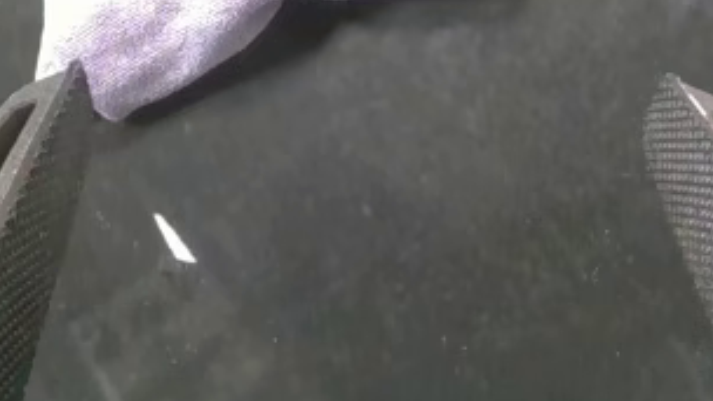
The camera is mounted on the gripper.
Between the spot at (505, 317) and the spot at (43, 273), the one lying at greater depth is the spot at (505, 317).
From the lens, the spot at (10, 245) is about 93 mm away.
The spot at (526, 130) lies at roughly 228 mm from the camera.
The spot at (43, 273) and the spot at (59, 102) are 26 mm apart.
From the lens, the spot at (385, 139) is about 237 mm away.
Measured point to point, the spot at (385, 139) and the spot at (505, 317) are 64 mm apart.
